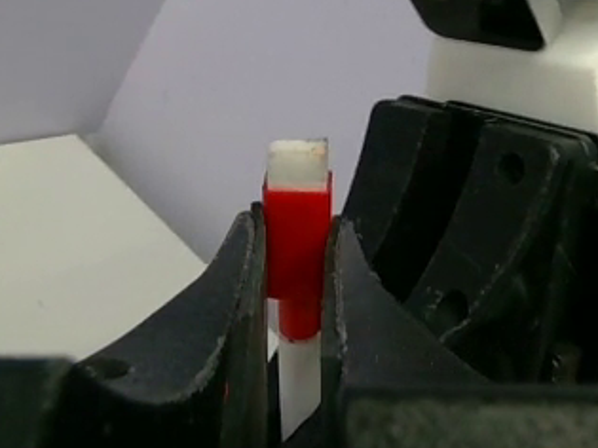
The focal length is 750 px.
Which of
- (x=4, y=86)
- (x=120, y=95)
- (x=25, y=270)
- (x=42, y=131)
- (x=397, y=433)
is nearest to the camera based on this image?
(x=397, y=433)

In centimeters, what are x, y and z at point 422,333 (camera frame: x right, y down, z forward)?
(1.5, 1.3, 9.1)

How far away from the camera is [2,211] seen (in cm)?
75.0

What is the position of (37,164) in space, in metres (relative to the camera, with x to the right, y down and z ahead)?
(-0.290, -0.067, 0.835)

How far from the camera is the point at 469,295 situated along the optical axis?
15.8 centimetres

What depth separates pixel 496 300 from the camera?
0.159m

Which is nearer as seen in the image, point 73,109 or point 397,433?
point 397,433

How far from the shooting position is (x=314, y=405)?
166mm

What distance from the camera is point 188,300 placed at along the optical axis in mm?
102

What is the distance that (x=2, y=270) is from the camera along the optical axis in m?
0.694

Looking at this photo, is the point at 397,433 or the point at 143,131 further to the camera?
the point at 143,131

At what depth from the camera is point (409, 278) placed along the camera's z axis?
183 millimetres

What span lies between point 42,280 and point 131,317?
0.296ft

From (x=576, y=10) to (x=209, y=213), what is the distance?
0.745 meters

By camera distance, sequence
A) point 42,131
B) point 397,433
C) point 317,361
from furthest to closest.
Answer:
point 42,131
point 317,361
point 397,433

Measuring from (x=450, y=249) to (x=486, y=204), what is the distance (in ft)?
0.042

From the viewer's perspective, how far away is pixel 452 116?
7.16 inches

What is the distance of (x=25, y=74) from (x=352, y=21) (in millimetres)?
347

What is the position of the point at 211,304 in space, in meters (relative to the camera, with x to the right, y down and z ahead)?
(-0.011, 0.010, 0.100)

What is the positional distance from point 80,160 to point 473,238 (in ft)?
2.571

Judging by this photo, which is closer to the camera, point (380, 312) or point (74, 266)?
point (380, 312)

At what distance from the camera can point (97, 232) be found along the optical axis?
80.5 centimetres

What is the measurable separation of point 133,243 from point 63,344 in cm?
17.5
